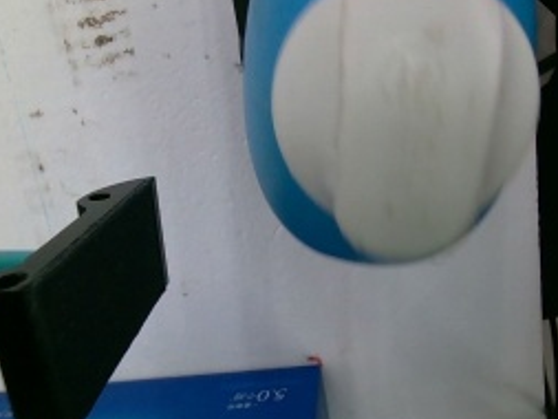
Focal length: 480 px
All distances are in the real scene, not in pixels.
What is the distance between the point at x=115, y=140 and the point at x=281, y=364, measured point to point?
About 17.4 centimeters.

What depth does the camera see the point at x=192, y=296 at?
About 31.3 centimeters from the camera.

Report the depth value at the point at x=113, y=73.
28.4 centimeters or so.

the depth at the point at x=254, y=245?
Its depth is about 29.9 centimeters.

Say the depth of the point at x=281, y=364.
The camera is 31.7 centimeters from the point at x=281, y=364.

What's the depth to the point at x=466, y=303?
Somewhere near 29.1 centimeters.

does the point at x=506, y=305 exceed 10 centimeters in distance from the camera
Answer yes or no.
Yes.

